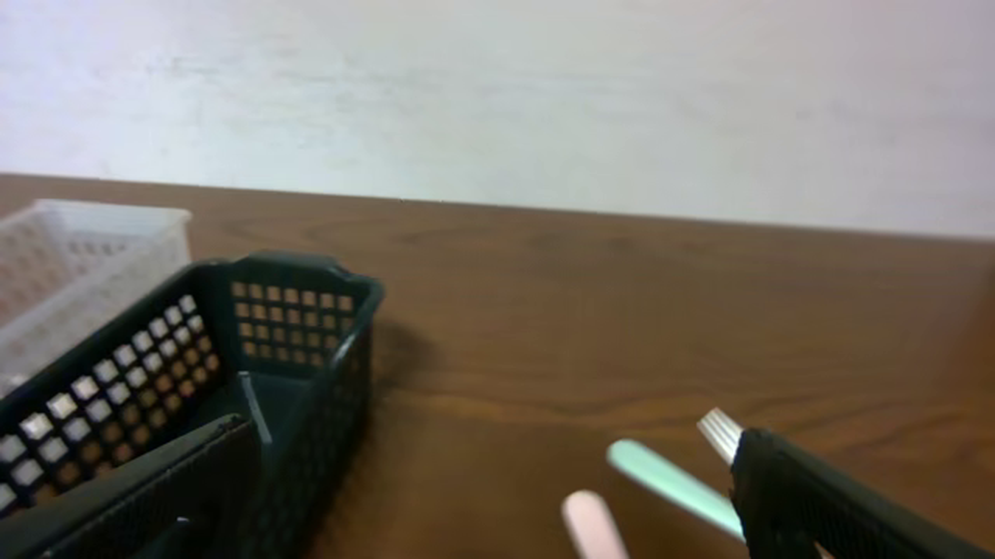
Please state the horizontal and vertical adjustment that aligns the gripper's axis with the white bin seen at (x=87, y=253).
left by 11.9 inches; down by 2.6 inches
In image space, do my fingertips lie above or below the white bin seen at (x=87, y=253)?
below
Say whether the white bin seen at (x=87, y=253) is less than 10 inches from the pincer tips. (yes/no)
no
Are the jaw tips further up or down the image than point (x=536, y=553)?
up
